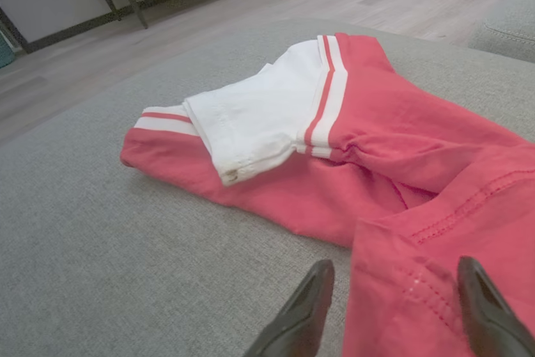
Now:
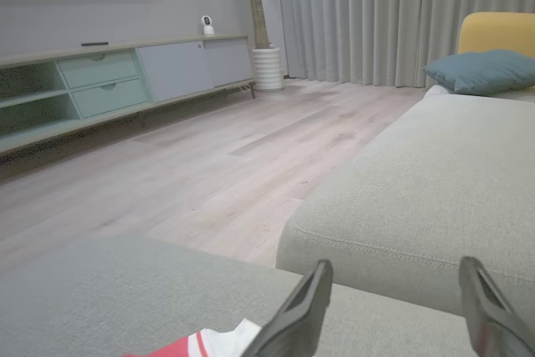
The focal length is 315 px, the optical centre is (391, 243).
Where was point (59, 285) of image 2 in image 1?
[286, 36]
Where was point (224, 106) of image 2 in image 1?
out of view
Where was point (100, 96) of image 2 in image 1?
out of view
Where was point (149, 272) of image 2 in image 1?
[368, 34]
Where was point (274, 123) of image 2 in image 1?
out of view
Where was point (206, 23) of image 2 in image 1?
out of view
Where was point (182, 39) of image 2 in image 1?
out of view
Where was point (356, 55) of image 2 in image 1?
out of view
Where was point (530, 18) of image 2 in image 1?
out of view
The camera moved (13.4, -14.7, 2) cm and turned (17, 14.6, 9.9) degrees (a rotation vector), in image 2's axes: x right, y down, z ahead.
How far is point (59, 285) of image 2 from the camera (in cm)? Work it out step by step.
Match in image 1: (286, 36)
Lens distortion: too large to triangulate
Depth by eye ≈ 34.4 cm
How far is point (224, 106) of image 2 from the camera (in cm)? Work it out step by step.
Match in image 1: out of view, so can't triangulate
Depth by eye ≈ 255.9 cm
